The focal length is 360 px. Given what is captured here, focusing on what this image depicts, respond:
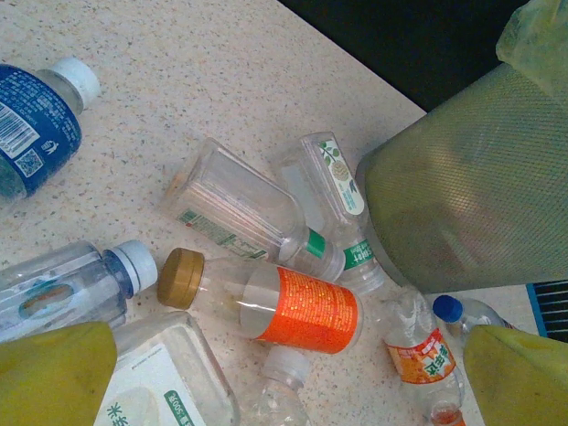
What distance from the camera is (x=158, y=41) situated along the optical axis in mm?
332

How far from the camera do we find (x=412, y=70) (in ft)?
1.981

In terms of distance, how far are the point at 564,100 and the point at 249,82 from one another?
287 mm

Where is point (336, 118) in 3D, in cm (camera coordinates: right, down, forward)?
(7.0, -12.7, 47.8)

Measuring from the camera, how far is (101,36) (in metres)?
0.296

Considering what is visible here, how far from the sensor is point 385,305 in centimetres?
37.3

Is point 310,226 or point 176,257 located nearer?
point 176,257

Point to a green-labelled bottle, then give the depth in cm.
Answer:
(343, 198), 33.3 cm

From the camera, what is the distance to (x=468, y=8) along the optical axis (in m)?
0.505

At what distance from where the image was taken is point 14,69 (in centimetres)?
18.9

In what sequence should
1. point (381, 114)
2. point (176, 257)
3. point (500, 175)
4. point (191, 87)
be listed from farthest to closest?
point (381, 114) > point (191, 87) > point (500, 175) > point (176, 257)

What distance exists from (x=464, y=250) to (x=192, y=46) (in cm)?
34.2

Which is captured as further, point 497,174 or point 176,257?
point 497,174

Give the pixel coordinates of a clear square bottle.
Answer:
[233, 207]

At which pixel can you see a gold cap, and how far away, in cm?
[181,279], 22.7 cm

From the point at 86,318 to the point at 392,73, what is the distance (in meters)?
0.593

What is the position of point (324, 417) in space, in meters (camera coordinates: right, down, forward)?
(0.035, 0.178, 0.309)

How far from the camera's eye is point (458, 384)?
354mm

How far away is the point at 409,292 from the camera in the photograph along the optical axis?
367mm

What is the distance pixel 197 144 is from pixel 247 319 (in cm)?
16.3

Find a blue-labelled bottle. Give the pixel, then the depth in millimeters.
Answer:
[27, 130], 182 millimeters
